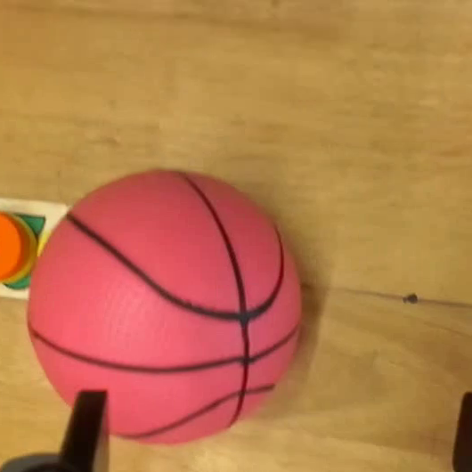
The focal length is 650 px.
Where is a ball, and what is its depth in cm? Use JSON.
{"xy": [164, 304], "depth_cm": 25.2}
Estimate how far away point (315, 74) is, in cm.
32.8
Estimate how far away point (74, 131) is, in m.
0.360
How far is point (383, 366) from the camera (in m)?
0.331
